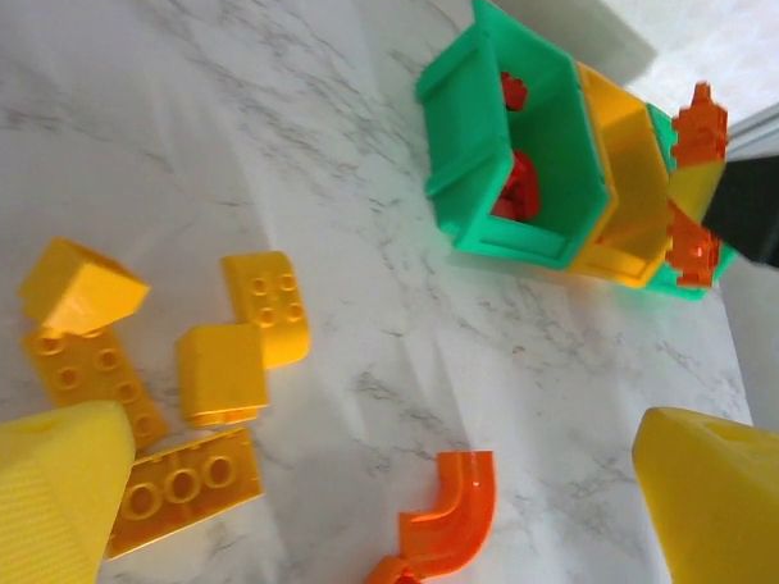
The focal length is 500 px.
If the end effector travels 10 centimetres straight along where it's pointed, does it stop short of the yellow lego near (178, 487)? no
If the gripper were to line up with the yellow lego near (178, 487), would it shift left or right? left
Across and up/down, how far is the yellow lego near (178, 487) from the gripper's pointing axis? 8.5 centimetres left / 10.6 centimetres down
